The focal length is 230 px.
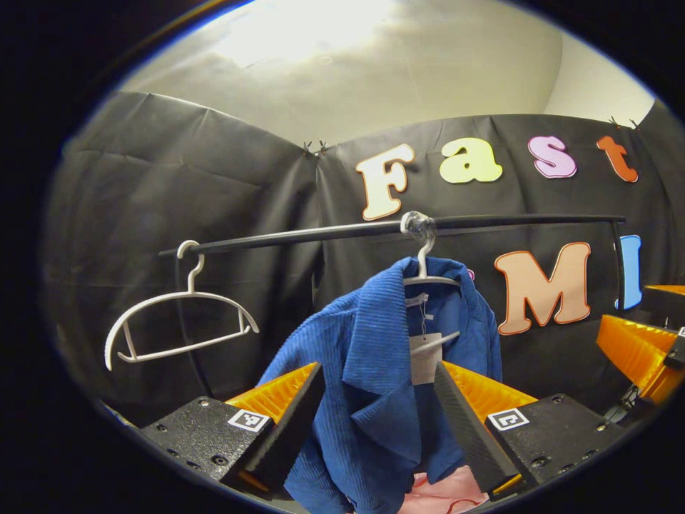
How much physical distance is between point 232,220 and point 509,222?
0.712m

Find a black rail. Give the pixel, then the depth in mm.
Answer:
(367, 230), 264 mm

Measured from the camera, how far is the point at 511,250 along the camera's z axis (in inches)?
20.95

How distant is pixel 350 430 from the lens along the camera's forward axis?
13.7 cm

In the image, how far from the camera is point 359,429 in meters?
0.146

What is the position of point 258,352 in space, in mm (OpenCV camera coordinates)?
(-286, 346, 654)

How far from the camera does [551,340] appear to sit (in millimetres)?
446

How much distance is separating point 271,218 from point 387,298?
70.3 centimetres

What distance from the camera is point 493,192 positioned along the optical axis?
58.5 centimetres

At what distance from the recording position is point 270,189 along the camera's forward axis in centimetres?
80.4

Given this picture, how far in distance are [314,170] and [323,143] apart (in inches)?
9.75

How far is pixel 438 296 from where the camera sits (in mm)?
275

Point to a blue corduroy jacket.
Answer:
[380, 370]

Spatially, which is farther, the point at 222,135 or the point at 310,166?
the point at 310,166

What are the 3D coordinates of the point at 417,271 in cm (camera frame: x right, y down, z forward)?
(8.5, 1.9, 24.9)

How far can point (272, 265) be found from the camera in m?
0.763

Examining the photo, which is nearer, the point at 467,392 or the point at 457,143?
the point at 467,392

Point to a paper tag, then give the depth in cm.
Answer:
[425,357], 25.8 cm

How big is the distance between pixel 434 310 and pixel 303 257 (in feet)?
2.204

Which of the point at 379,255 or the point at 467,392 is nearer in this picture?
the point at 467,392

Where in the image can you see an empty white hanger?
(178, 314)
